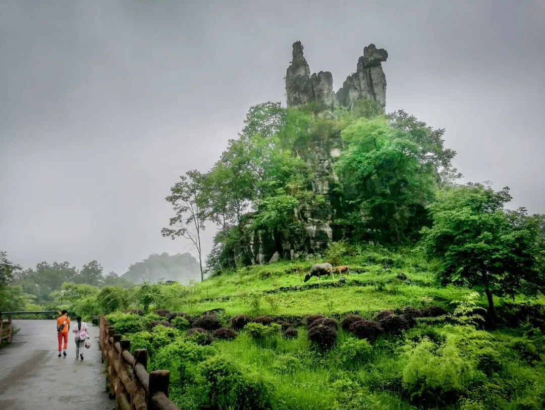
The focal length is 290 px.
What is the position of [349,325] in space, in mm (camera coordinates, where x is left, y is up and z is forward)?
(-2692, -4174, 10125)

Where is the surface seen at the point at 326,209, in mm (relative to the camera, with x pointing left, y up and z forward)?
(-5958, -499, 32000)

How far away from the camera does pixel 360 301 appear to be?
557 inches

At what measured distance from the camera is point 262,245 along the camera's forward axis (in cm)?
3189

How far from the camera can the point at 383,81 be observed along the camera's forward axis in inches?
2048

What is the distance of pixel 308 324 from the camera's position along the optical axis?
1102cm

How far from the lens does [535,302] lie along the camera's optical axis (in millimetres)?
11977

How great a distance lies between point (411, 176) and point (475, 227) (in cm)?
1880

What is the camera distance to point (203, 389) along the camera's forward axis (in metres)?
5.31

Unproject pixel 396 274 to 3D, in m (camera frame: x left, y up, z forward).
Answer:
(-7.98, -4.49, 18.77)

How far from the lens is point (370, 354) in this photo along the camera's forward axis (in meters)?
8.20

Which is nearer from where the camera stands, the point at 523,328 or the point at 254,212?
the point at 523,328

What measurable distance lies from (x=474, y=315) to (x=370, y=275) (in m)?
11.5

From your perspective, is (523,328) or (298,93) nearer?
(523,328)

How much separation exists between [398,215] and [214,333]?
79.2 ft

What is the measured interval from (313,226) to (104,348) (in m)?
22.0

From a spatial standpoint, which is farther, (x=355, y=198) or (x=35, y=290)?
(x=35, y=290)

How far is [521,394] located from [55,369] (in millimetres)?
12406

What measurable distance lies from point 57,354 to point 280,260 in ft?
68.5

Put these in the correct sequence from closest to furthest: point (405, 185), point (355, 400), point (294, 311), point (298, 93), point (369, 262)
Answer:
1. point (355, 400)
2. point (294, 311)
3. point (369, 262)
4. point (405, 185)
5. point (298, 93)

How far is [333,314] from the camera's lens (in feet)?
40.0

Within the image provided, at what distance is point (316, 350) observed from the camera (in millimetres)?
8797

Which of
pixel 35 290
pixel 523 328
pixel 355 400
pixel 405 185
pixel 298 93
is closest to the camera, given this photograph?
pixel 355 400
